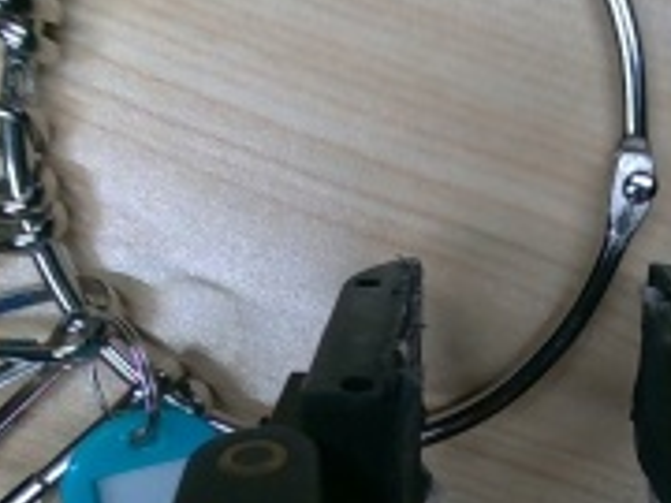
Checking: how far is point column 505, row 415 from my camera right now, in cm?

Approximately 11.3 cm

If I'm looking through this camera, how far away is point column 657, row 117, in cm?

Approximately 10.2 cm

Report the point-to-point distance between point column 285, row 232 and point column 128, row 191. In cm, please.

Approximately 2.3 cm

How far from the camera would you say point column 449, row 27 is, in cm?

Approximately 10.6 cm

